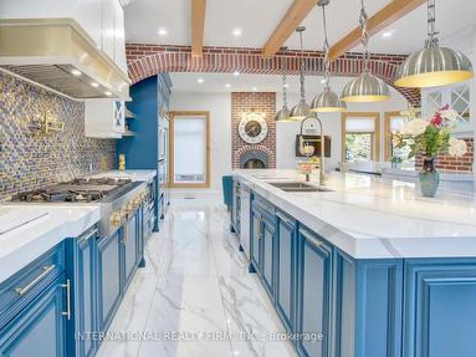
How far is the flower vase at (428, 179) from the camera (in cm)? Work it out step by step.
Opposite edges: (429, 156), (429, 197)
Actual span ≈ 26.0 cm
Span in the image = 197 - 156 = 41 px
Focal length ≈ 300 px
Depth = focal length × actual span / span in the image = 300 × 26.0 / 41 = 190.2 cm
